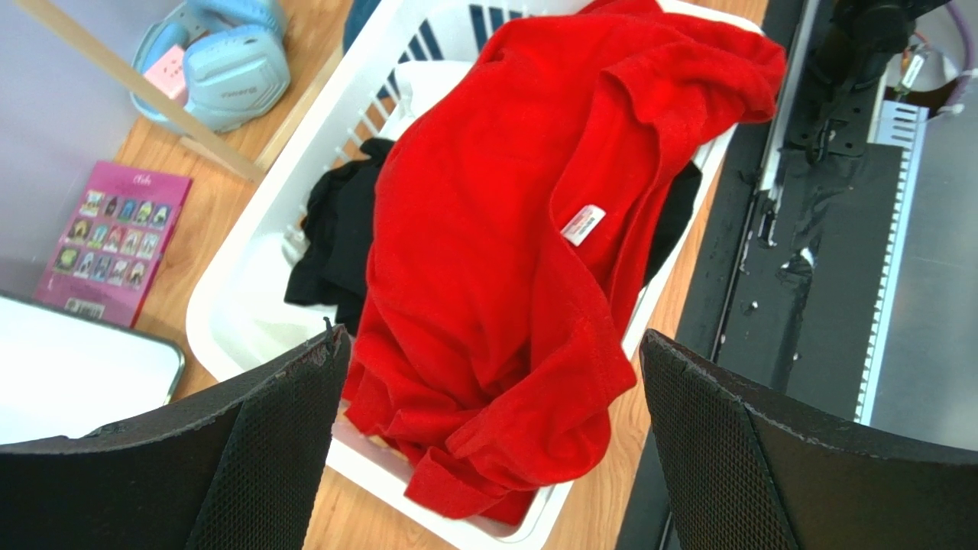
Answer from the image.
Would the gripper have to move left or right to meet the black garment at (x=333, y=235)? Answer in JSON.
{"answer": "left"}

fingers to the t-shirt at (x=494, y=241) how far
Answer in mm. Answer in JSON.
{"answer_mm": 158}

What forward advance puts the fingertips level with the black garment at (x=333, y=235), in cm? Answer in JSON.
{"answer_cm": 21.3}

